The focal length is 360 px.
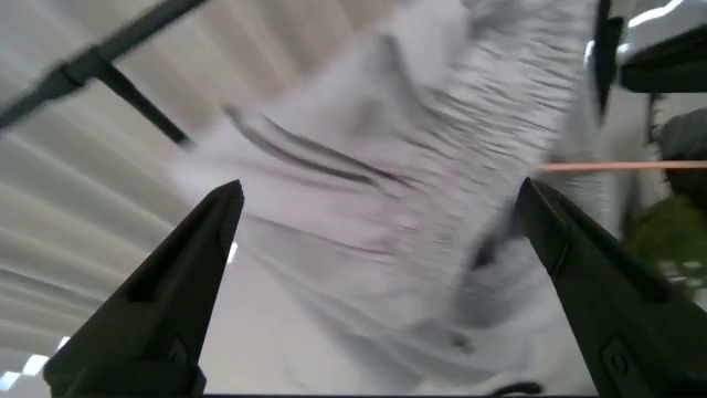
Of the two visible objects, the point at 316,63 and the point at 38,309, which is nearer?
the point at 316,63

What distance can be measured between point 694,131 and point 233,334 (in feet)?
5.556

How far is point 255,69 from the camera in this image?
1.170 m

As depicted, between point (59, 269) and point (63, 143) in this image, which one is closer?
point (63, 143)

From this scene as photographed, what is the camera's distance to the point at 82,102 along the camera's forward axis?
1.042 meters

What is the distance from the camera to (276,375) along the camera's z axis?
131.5cm

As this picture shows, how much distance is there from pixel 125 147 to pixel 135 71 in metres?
0.294

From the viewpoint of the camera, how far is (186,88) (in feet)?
3.741

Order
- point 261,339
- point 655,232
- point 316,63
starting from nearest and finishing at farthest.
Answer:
point 655,232
point 316,63
point 261,339

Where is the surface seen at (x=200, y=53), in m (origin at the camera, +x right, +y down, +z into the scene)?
(-0.462, -0.444, 1.081)

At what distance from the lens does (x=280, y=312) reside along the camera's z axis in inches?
56.86

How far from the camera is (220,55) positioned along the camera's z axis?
110.4 cm

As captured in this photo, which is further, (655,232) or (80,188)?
(80,188)

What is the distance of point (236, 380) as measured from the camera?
136.7 cm

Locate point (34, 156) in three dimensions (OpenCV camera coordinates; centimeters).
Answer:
(-99.8, -13.5, 110.8)

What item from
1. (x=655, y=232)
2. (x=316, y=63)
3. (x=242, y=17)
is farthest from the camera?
(x=316, y=63)

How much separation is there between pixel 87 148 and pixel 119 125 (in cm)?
13.9

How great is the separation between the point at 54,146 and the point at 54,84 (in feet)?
2.901

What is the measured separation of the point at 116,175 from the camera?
1251 millimetres

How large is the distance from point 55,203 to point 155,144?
0.404 metres

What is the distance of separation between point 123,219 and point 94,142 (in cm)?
34.6

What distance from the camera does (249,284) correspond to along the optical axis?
157.5cm

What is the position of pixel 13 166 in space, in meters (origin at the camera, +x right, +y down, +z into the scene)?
(-1.059, -0.103, 1.103)
